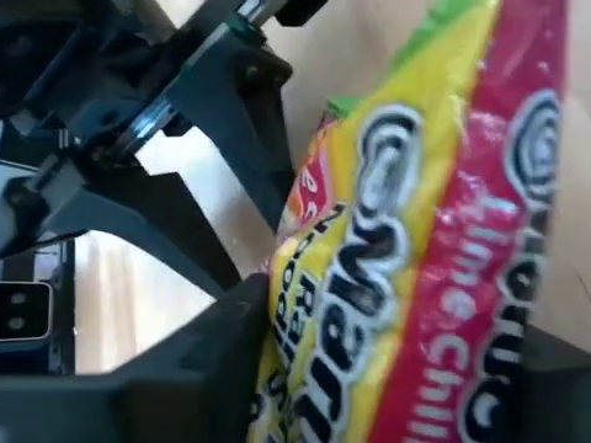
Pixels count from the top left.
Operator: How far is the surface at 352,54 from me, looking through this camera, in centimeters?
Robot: 15.4 cm.
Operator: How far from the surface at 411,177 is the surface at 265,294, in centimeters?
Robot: 4.6 cm.
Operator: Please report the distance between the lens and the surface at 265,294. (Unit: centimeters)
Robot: 9.3 cm.
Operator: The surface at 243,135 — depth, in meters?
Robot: 0.133 m.
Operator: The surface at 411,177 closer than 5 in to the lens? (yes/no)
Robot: Yes.
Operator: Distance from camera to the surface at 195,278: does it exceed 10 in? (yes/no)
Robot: No.
